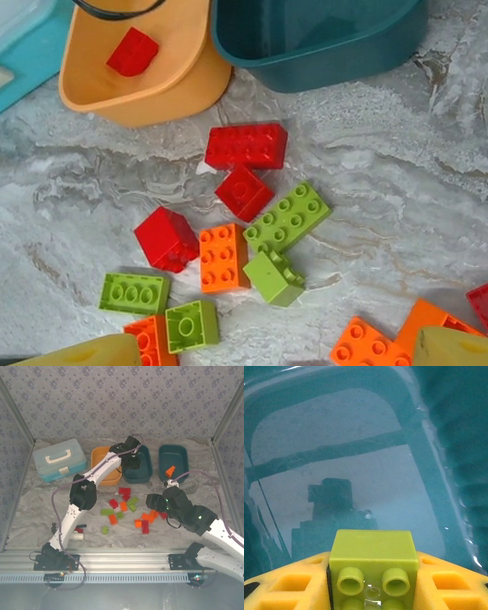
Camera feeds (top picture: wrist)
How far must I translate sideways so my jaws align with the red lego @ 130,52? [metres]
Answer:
Around 0.140 m to the left.
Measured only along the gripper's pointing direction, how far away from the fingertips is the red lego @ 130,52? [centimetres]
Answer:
Around 37.4 cm forward.
